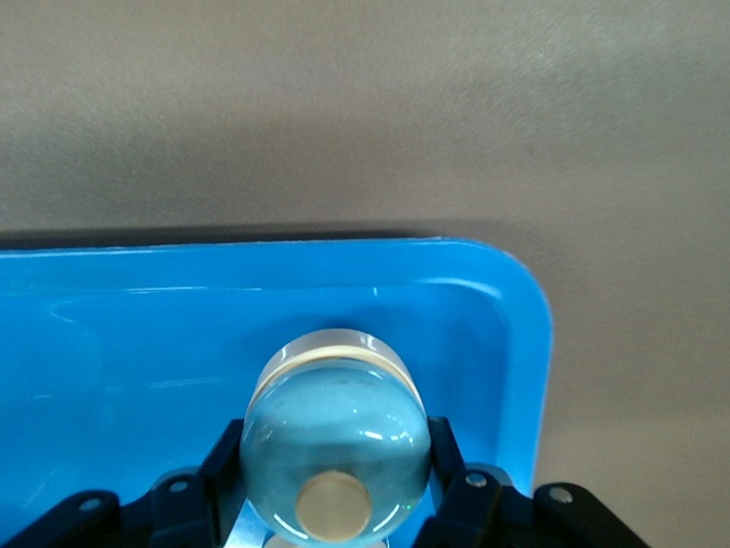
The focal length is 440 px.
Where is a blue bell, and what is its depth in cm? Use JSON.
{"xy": [335, 452], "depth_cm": 11.8}
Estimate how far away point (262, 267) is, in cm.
13.1
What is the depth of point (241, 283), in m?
0.13
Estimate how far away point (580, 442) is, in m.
0.19
